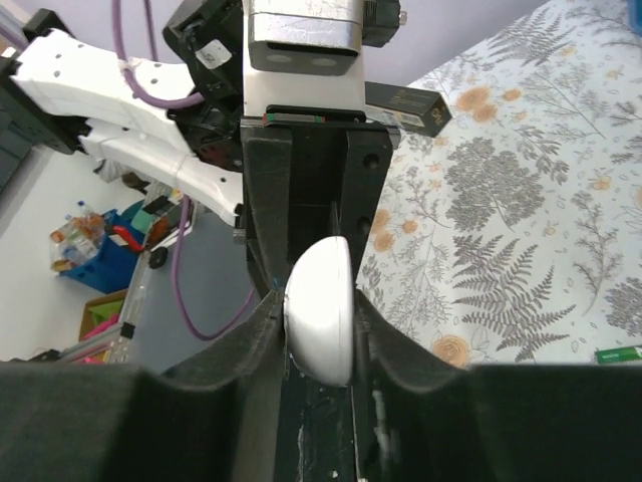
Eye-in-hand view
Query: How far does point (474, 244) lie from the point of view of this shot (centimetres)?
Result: 43 cm
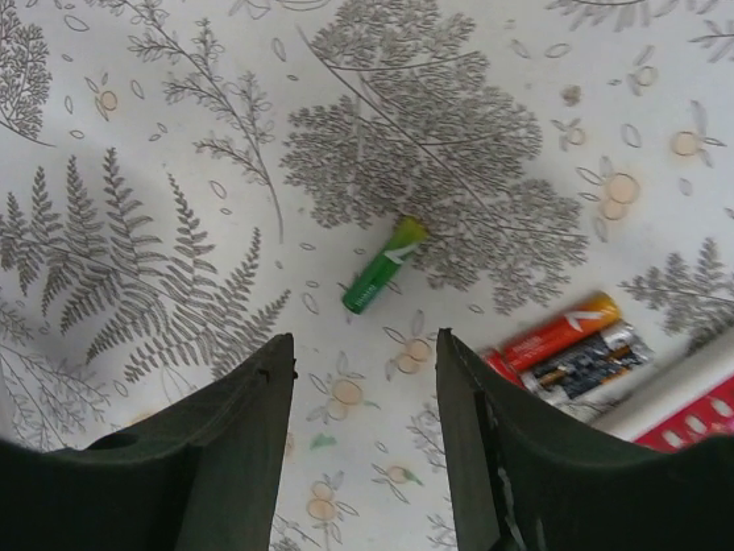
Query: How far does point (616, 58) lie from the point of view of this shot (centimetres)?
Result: 17 cm
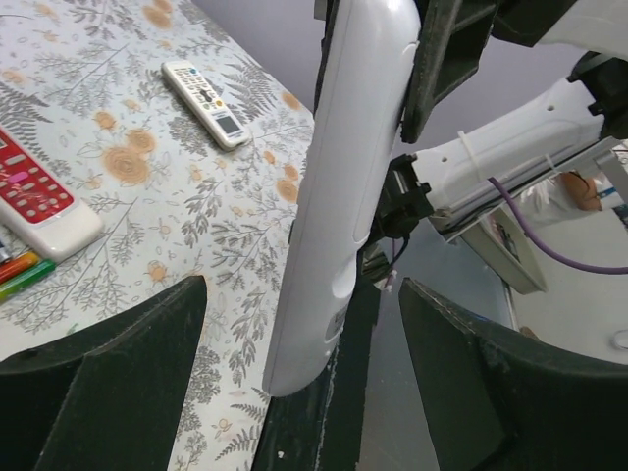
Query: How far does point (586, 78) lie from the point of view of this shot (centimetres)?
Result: 40 cm
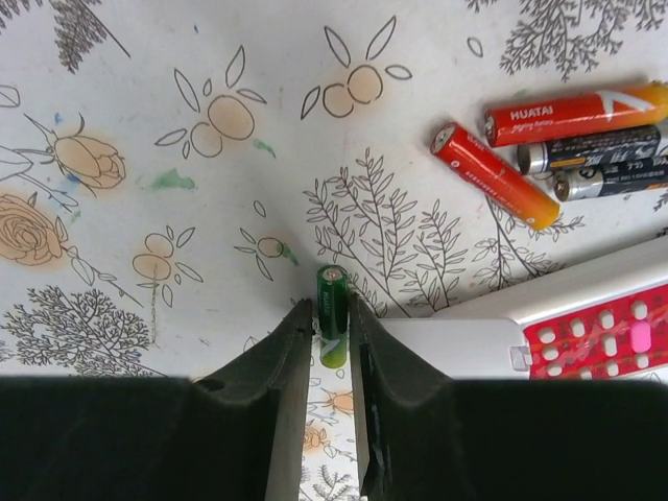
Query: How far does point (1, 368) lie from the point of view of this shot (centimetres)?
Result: 17 cm
